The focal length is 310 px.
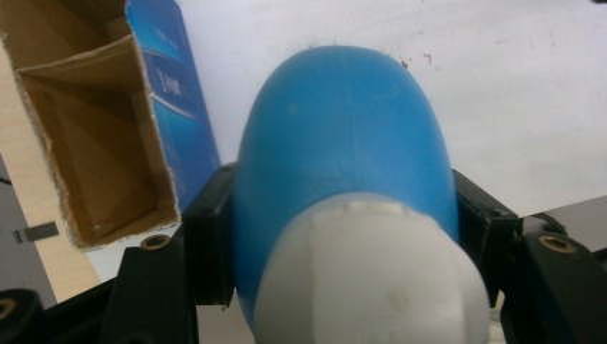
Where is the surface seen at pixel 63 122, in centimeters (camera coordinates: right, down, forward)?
(-21.7, -4.5, 27.8)

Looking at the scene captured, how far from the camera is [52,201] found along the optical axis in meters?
0.44

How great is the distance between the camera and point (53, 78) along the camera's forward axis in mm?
268

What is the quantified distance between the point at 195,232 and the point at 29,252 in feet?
4.74

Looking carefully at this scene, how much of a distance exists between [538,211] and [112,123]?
1.850ft

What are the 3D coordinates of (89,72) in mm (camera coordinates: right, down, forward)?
(-194, -91, 279)

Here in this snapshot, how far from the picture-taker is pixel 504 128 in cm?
41.7

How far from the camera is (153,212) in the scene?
0.38 meters

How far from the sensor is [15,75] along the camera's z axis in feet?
0.79

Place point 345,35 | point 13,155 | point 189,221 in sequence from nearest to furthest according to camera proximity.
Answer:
point 189,221 → point 345,35 → point 13,155

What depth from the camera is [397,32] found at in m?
0.40

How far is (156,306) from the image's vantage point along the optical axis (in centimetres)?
5.5

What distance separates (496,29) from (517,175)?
0.20 metres

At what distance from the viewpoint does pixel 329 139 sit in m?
0.07

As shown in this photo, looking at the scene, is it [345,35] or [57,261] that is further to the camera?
[57,261]

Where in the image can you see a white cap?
[372,275]

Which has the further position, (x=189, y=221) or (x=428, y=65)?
(x=428, y=65)
